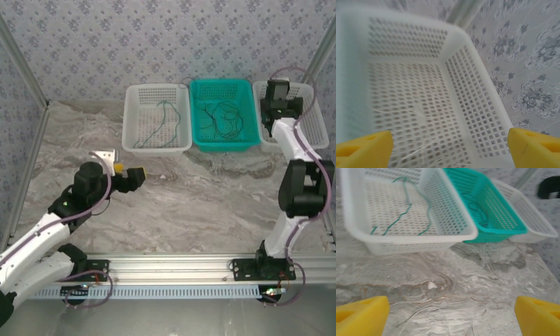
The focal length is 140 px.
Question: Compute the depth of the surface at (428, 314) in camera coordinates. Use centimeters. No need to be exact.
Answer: 28 centimeters

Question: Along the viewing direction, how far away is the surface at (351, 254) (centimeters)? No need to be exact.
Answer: 28 centimeters

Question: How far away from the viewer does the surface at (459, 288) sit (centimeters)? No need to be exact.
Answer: 35 centimeters

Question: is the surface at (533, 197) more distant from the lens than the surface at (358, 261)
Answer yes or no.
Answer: Yes

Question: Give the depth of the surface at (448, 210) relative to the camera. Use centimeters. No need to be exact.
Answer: 40 centimeters

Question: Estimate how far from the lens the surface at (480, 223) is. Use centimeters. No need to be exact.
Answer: 56 centimeters

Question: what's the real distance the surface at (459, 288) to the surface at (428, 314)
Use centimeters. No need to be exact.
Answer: 10 centimeters

